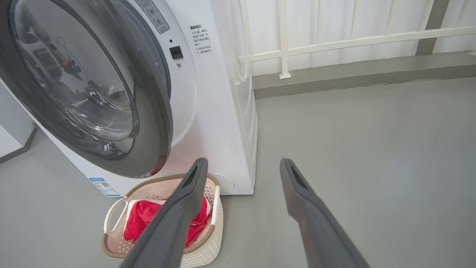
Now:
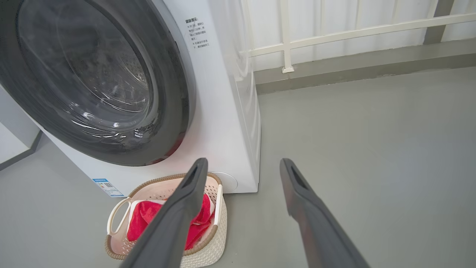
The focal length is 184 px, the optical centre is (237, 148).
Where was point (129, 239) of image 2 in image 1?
[126, 239]
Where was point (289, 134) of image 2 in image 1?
[285, 138]
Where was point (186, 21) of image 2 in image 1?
[190, 28]
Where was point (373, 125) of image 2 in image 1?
[366, 132]
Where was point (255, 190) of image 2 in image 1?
[251, 192]
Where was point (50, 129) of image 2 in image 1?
[47, 129]
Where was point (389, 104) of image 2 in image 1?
[381, 112]
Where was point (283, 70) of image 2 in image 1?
[280, 76]
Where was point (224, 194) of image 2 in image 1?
[221, 195]
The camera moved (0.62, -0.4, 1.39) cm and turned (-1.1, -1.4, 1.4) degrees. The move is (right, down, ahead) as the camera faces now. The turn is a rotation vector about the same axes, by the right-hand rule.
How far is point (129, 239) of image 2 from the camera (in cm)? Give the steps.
Match in image 1: (126, 239)
Lens distortion: small
Without the rotation = (126, 239) rotated by (1.1, 1.4, -1.4) degrees = (135, 236)
Parallax in x = 135 - 129 = 6 px, too small to triangulate
Depth by eye ≈ 48.2 cm
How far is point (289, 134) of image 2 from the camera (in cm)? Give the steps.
Match in image 1: (285, 138)
Lens distortion: small
Without the rotation = (285, 138) rotated by (1.1, 1.4, -1.4) degrees = (290, 133)
Parallax in x = 290 - 289 = 1 px, too small to triangulate
Depth by eye ≈ 85.7 cm
